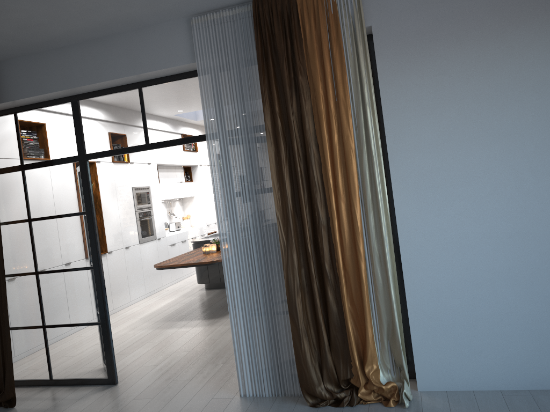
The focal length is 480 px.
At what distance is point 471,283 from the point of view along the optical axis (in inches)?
133

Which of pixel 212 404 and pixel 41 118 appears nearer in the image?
pixel 212 404

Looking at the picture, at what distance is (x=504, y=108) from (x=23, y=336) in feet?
15.4

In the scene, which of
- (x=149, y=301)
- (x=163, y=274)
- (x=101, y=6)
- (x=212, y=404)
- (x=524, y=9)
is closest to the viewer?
(x=524, y=9)

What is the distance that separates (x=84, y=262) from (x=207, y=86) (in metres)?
2.05

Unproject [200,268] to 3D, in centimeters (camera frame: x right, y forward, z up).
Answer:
(-130, 824, -130)

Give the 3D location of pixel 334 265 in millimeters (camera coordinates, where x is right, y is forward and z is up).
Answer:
(438, 3517, -531)

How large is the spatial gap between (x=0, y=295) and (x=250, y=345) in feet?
7.75

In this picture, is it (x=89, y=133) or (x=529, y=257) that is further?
(x=89, y=133)

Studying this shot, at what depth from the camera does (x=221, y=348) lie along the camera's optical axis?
16.6 ft

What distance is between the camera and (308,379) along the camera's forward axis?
3444mm

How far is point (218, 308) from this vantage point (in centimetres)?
689

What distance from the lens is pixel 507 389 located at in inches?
131

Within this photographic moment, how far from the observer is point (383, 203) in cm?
345

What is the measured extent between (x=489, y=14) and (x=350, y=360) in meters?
2.62

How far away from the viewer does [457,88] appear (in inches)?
131

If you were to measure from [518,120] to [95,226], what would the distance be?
3.58 meters

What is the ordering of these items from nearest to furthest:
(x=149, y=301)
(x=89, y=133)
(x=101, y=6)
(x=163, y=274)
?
(x=101, y=6), (x=89, y=133), (x=149, y=301), (x=163, y=274)

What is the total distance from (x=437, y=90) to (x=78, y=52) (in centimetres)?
298

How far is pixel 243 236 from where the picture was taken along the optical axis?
147 inches

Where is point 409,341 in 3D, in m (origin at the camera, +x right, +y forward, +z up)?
(1.05, 3.70, -1.15)

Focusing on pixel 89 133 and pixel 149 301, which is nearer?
pixel 89 133

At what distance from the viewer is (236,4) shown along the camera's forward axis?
12.1 ft
